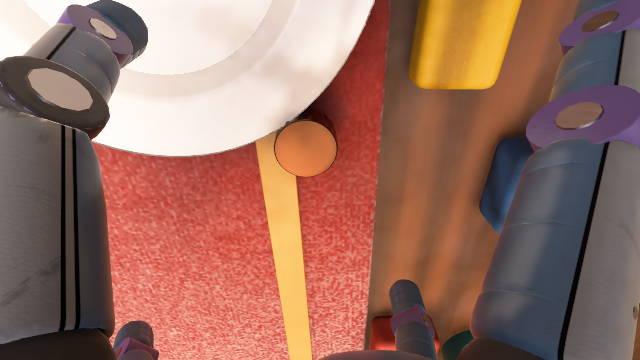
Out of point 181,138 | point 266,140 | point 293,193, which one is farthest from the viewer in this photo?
point 293,193

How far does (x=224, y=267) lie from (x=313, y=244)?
0.298 feet

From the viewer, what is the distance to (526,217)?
0.06 m

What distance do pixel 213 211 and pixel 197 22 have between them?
0.14 m

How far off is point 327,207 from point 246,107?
10.9cm

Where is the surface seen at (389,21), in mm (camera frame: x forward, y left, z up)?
(184, -43, 97)

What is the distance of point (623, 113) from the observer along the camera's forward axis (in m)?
0.06

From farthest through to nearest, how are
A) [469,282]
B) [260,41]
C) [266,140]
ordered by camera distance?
[469,282]
[266,140]
[260,41]

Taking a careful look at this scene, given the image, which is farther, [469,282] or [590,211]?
[469,282]

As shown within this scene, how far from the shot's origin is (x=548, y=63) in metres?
0.21

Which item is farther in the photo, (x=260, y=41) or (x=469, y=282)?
(x=469, y=282)

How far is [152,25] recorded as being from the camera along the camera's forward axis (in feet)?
0.57

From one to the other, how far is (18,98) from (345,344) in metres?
0.38

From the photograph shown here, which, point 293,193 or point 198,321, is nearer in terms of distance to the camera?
point 293,193

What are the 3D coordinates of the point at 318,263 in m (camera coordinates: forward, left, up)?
(0.289, 0.001, -0.081)

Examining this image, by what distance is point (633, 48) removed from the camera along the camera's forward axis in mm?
74

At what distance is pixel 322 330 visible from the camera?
1.136ft

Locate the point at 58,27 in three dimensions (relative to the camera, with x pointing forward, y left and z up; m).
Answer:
(0.086, 0.075, 0.044)

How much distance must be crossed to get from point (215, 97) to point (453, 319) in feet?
1.17

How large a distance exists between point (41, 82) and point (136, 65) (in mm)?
137

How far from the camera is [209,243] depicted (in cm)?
27.2

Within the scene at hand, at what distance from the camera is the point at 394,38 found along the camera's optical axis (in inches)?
7.71

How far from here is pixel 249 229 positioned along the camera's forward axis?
0.27 meters
